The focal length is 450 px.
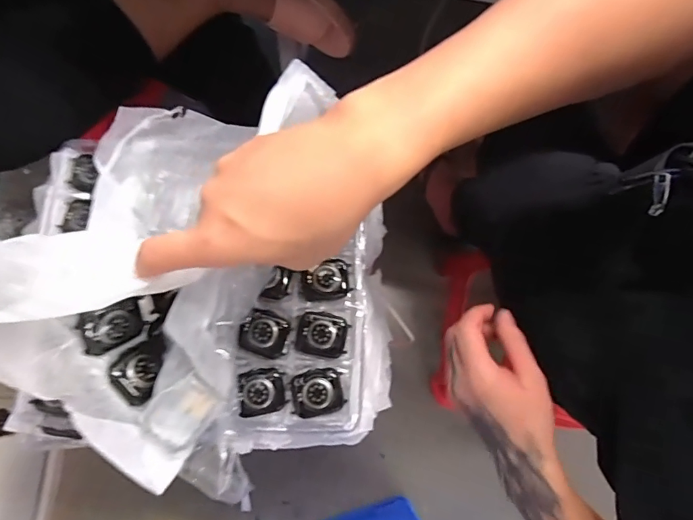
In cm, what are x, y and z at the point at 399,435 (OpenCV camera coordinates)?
(11.4, 37.7, 97.5)

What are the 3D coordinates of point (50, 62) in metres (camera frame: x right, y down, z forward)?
(-0.352, -0.235, 0.539)

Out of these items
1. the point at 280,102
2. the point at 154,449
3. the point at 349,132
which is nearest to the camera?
the point at 349,132

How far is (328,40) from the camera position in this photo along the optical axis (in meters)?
0.705

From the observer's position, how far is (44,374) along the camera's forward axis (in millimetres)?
299

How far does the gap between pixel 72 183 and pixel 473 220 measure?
1.390 feet

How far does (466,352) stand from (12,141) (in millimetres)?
572

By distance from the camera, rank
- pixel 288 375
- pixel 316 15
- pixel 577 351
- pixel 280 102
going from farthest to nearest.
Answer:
pixel 316 15 > pixel 577 351 > pixel 288 375 > pixel 280 102

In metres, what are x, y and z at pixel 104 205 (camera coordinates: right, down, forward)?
(-0.203, -0.046, 0.382)

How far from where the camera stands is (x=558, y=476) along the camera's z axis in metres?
0.347

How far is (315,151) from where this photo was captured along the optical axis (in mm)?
218

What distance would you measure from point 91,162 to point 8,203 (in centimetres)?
78.4

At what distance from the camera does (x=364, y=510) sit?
89.3 cm

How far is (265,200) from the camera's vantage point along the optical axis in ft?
0.740

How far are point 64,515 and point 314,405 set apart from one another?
82.3 centimetres

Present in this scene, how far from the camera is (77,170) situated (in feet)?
1.424

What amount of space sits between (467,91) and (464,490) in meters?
0.904

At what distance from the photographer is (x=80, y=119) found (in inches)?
22.30

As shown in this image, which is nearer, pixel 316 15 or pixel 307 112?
pixel 307 112

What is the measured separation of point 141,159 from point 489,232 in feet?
1.224

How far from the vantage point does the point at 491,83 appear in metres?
0.217

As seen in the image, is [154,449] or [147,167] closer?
[154,449]
